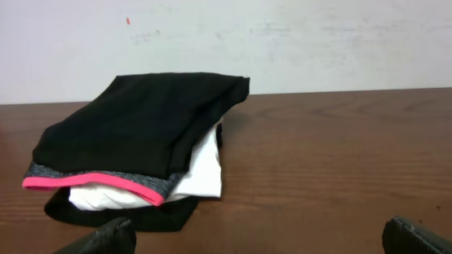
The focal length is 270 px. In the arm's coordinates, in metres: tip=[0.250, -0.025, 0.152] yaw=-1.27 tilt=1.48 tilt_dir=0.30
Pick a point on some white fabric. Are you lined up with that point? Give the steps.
White fabric: pixel (94, 197)
Going straight down, the gripper lands: below the picture
Offset right in the picture ≈ -0.179 m
Offset up in the picture ≈ 0.146 m
Picture right, in the arm's axes = (cos(yaw), sin(yaw)) = (cos(-1.27), sin(-1.27)) = (0.296, -0.955)
Picture up, in the arm's axes = (-sin(yaw), cos(yaw)) = (0.955, 0.296)
Move = offset right × picture right + offset up × picture up = -0.179 × (0.296, -0.955) + 0.146 × (0.955, 0.296) = (0.086, 0.214) m
New position = tip + move = (0.250, -0.025) + (0.086, 0.214) = (0.336, 0.189) m
Length of the move = √(0.086² + 0.214²) = 0.231 m
Lined up (within 0.02 m)? 0.231 ≥ 0.02, so no
